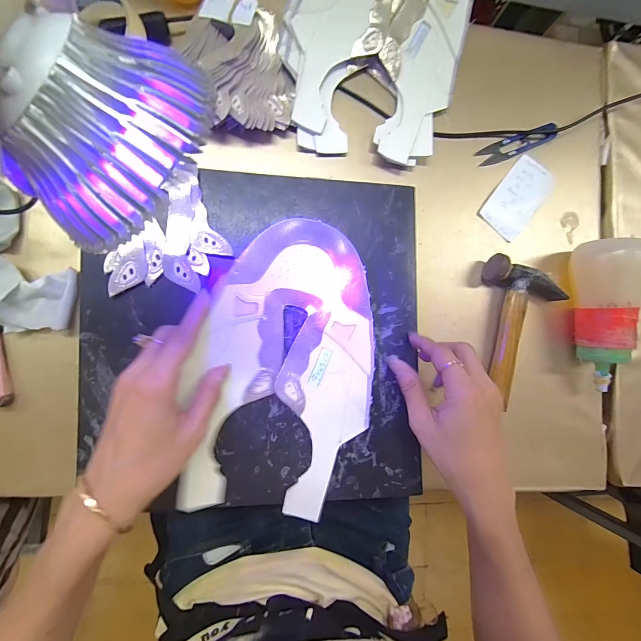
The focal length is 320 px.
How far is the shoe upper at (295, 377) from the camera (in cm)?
28.7
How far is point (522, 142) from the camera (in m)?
0.369
